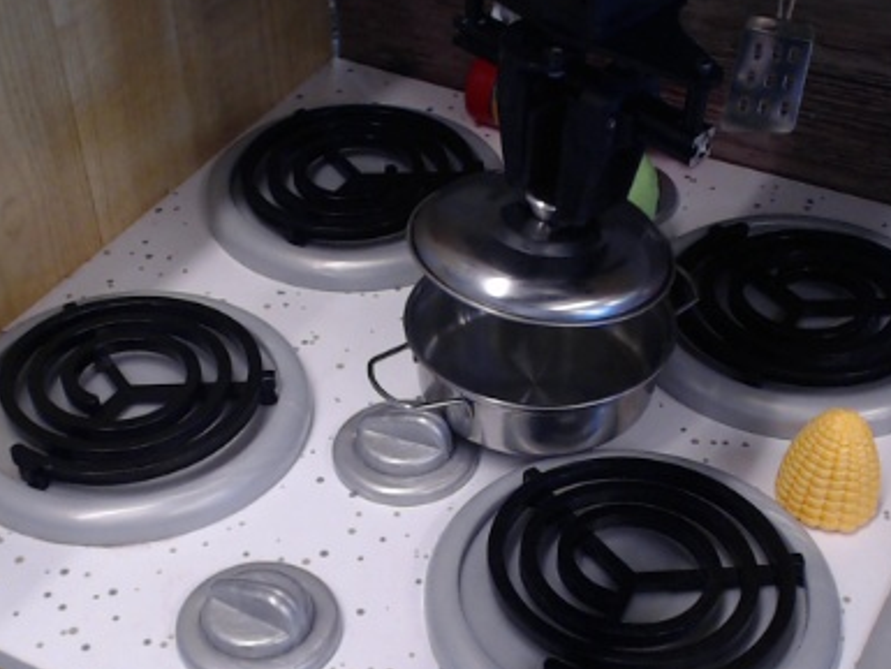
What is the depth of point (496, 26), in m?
0.457
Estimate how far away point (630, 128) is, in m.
0.433
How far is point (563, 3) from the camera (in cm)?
41.6
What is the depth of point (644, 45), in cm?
41.7
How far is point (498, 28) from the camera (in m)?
0.456
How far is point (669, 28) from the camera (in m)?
0.424
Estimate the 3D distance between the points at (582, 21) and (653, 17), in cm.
2.7
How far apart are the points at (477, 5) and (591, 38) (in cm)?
5.8
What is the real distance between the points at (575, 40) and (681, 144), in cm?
4.4
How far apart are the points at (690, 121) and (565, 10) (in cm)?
5.0
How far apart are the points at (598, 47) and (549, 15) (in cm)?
1.9
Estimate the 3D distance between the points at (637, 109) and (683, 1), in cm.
4.2
